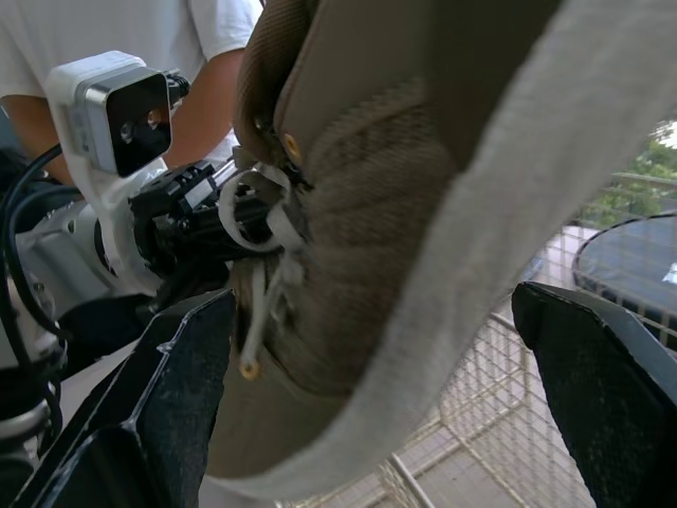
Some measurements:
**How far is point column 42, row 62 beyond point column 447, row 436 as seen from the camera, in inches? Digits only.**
11.5

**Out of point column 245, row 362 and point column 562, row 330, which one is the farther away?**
point column 245, row 362

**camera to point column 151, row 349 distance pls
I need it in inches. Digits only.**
2.7

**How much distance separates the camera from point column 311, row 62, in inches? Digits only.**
3.7

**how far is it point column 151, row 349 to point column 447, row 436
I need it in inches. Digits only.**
12.7

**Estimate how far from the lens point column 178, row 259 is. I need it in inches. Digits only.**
7.9

